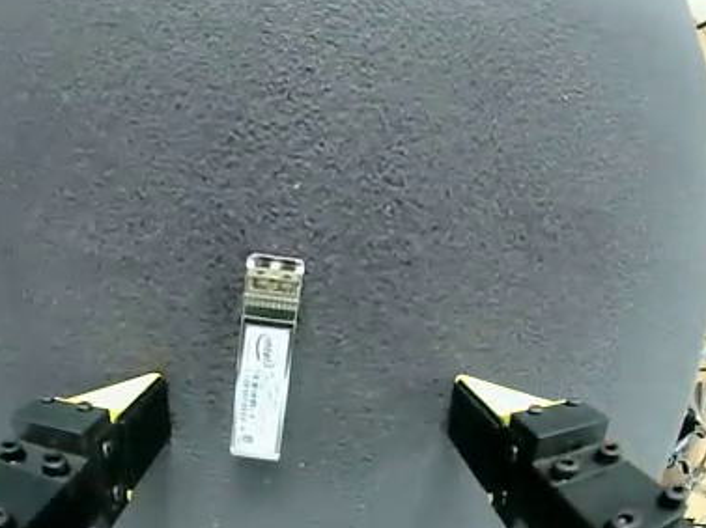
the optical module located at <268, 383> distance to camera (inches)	3.7
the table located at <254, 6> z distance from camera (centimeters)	10.4
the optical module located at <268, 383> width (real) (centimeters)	1.3
